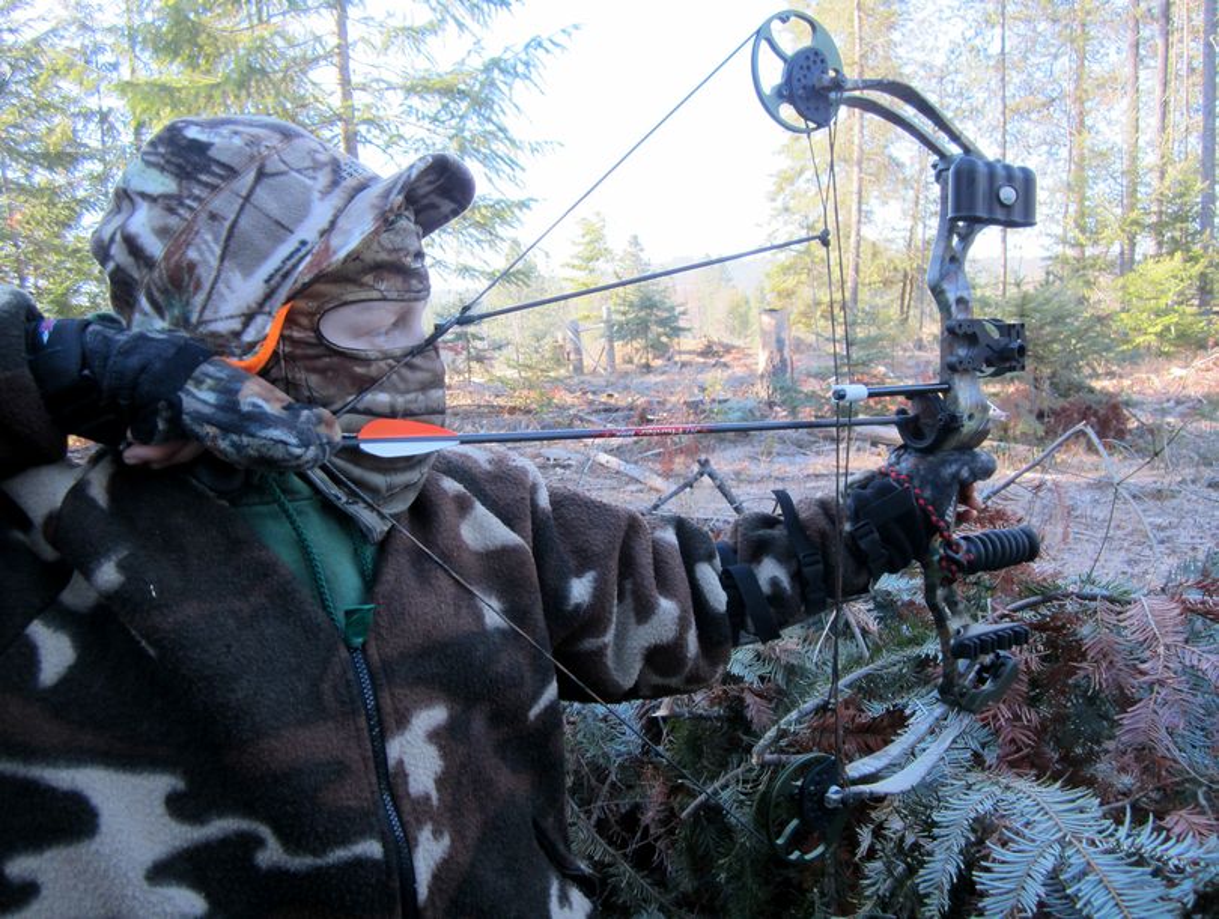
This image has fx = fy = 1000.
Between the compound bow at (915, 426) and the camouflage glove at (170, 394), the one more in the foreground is the camouflage glove.
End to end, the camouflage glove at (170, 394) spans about 22.3 cm.
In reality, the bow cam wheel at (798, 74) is 8.4 cm wide.
